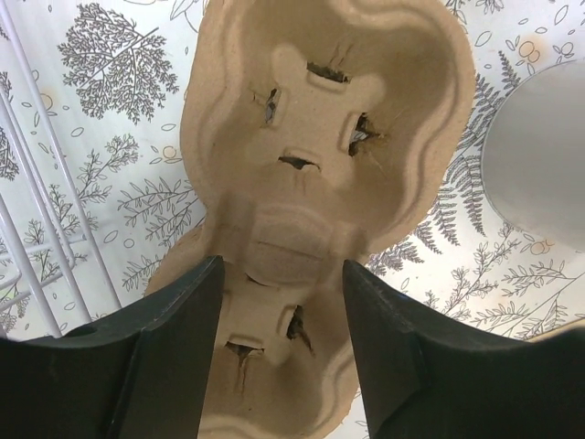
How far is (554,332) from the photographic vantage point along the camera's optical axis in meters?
0.26

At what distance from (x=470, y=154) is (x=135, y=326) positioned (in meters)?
0.21

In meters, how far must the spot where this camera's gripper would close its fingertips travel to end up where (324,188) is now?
0.05

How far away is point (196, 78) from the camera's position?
0.13m

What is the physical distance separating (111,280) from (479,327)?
0.824ft

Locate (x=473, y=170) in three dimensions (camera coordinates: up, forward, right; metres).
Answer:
(0.032, 0.220, 0.116)

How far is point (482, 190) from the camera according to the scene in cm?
22.4

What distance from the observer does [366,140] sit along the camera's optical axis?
0.17 metres

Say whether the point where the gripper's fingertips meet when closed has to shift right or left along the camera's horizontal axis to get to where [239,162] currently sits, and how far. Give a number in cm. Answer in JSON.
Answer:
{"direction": "left", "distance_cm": 2.0}

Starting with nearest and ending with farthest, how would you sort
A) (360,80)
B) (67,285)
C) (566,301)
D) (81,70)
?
1. (360,80)
2. (81,70)
3. (67,285)
4. (566,301)

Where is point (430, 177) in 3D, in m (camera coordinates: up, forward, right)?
(0.018, 0.141, 0.057)

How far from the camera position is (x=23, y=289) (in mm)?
224

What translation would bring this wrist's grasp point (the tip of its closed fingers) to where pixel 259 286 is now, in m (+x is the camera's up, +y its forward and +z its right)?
(-0.017, 0.049, -0.013)

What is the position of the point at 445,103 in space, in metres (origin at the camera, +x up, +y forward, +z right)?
(0.045, 0.136, 0.061)

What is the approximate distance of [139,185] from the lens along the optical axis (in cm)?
21.1

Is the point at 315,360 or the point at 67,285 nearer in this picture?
the point at 315,360

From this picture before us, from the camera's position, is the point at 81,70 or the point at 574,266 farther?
the point at 574,266

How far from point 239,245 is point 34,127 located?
0.15m

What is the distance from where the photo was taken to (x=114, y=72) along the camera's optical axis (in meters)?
0.19

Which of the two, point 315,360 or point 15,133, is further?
point 15,133

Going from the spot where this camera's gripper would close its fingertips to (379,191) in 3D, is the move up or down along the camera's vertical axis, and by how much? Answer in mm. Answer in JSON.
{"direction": "up", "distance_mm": 31}

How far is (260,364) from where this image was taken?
201 mm

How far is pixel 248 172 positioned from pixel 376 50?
0.07 m

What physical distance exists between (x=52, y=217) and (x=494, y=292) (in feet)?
0.95

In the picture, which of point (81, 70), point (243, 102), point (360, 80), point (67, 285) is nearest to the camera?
point (243, 102)

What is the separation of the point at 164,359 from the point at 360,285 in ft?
0.21

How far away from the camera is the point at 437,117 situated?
13.7 cm
